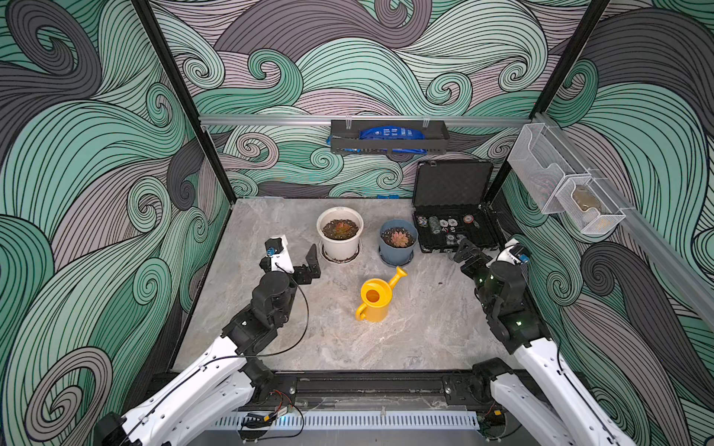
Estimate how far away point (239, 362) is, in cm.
49.9
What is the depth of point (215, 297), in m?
0.927
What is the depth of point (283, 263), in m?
0.606
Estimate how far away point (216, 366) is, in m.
0.476
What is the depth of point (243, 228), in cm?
113.1
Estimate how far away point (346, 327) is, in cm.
86.3
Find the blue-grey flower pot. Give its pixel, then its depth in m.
(398, 257), 0.968 m
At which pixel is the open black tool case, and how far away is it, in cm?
(449, 196), 112.3 cm
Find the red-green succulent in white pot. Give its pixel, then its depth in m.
(337, 229), 0.979 m
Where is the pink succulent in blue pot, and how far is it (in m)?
(399, 239), 0.958 m
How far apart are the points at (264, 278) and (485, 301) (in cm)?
46.9
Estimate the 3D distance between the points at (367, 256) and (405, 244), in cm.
15.7
